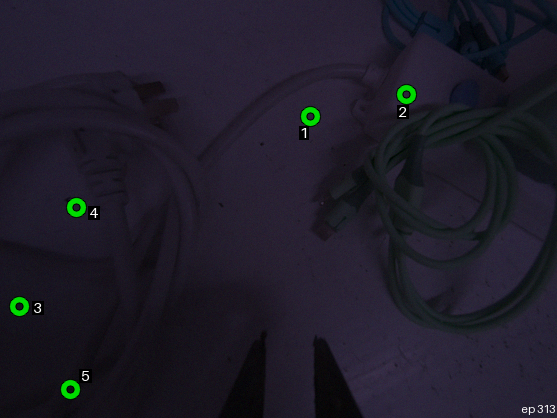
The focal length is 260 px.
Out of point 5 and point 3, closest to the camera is point 5.
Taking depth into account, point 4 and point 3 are 4.3 centimetres apart.
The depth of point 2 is 12.5 centimetres.
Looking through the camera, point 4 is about 12.4 centimetres away.
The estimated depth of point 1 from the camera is 14.8 centimetres.
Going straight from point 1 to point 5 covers 14.9 centimetres.
